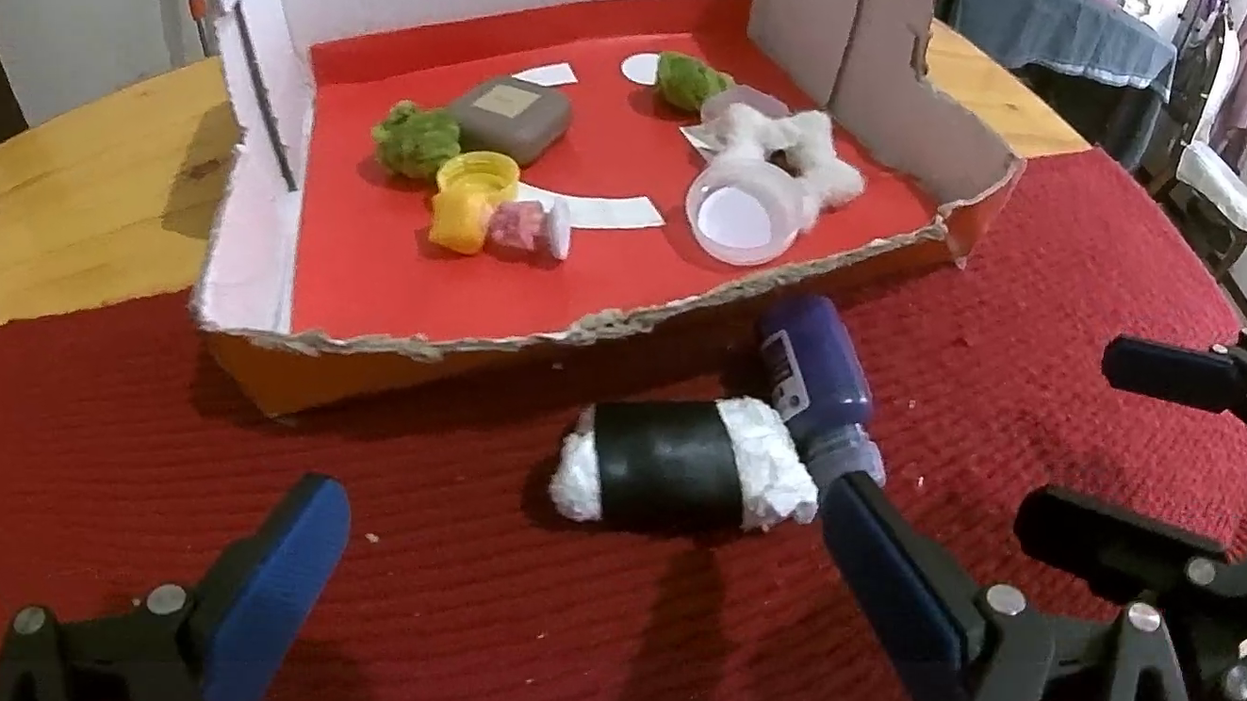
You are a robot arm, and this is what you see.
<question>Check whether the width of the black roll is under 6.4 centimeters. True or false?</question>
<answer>true</answer>
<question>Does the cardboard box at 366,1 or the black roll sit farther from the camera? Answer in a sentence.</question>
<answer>The cardboard box is the more distant one.</answer>
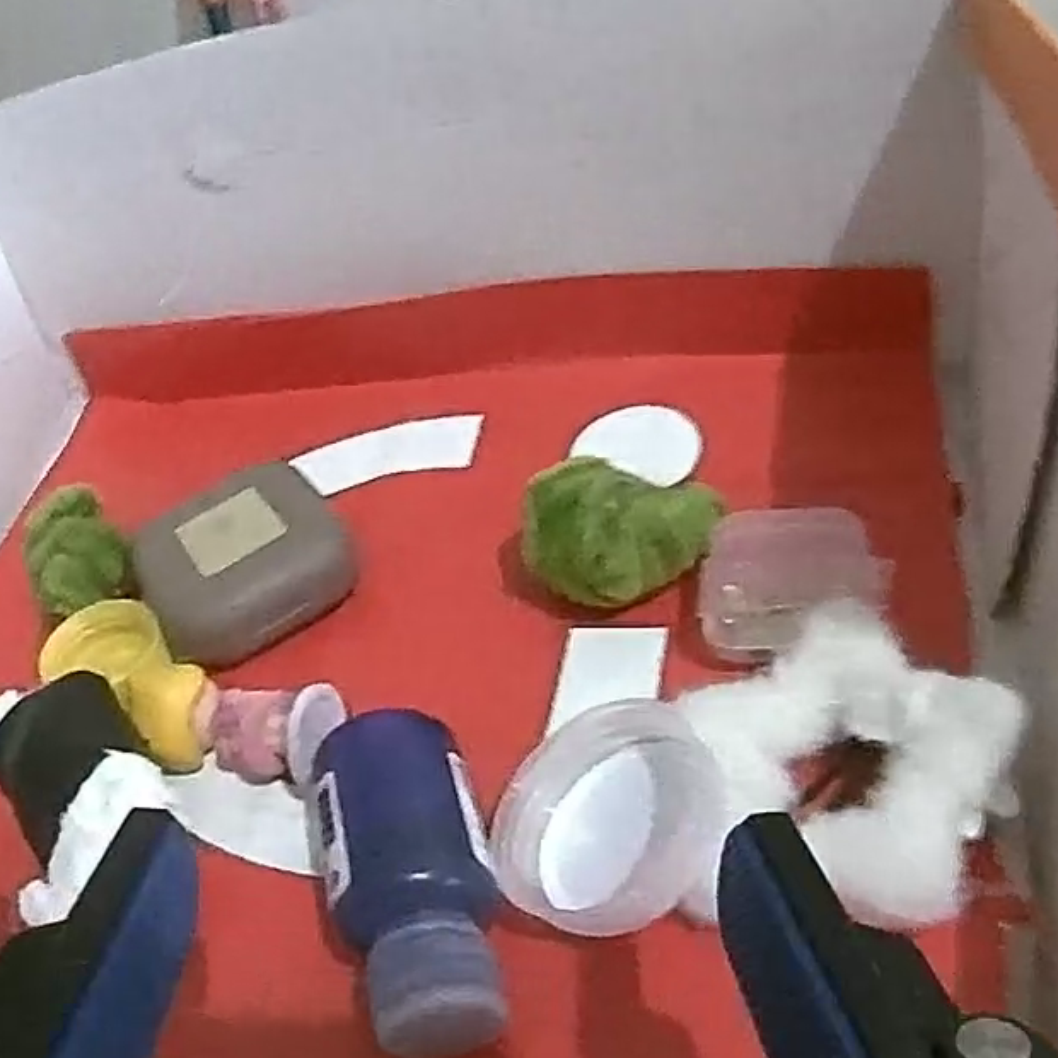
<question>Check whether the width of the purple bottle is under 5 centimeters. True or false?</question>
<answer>true</answer>
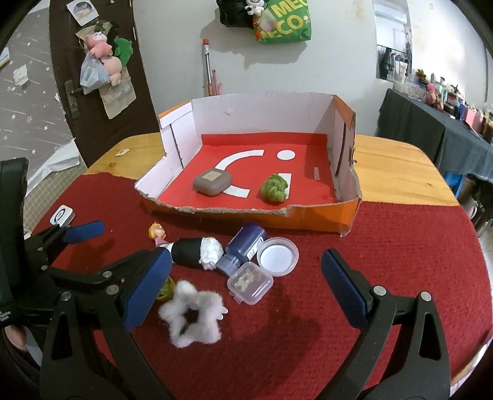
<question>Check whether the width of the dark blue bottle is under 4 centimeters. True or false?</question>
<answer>true</answer>
